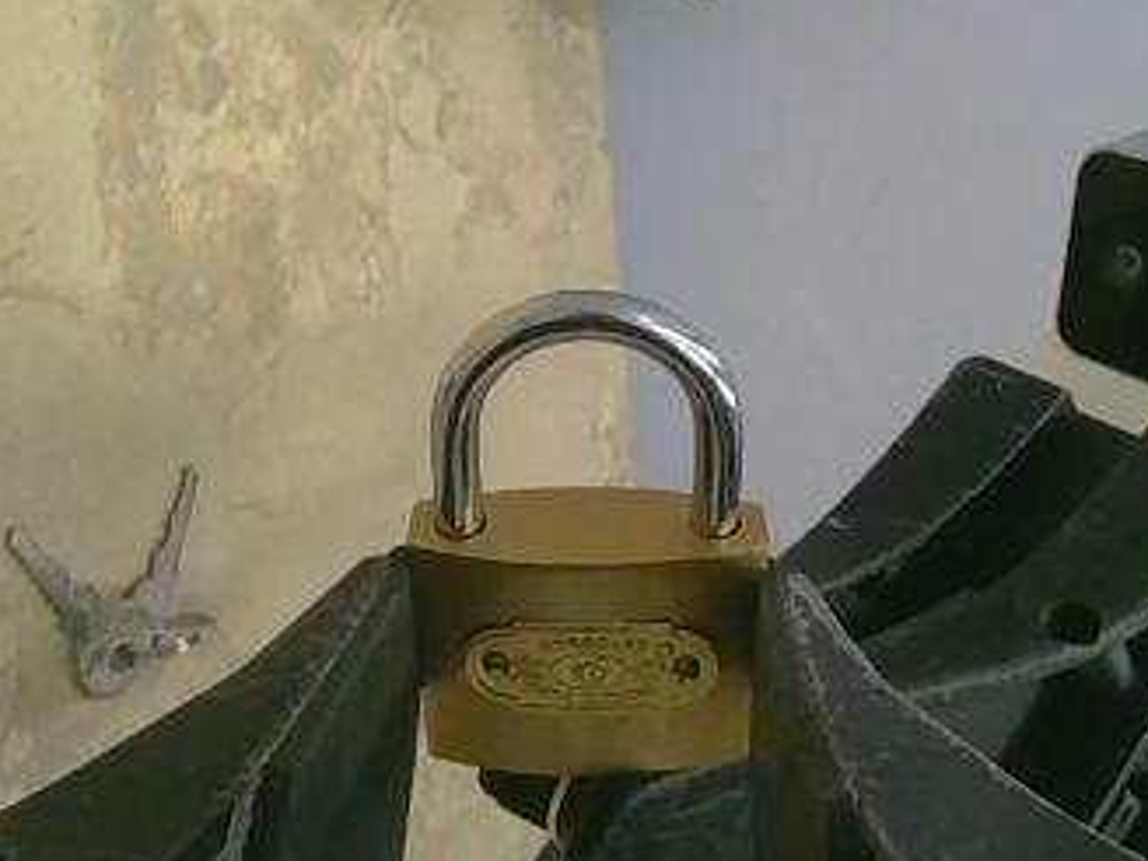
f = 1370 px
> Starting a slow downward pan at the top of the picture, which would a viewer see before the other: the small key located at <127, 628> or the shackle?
The shackle
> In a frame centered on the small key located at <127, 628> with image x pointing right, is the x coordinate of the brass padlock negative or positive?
Positive
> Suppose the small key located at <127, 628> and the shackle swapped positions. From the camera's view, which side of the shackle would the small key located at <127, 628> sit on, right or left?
Right
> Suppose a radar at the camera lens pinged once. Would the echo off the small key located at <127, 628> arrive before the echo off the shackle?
No
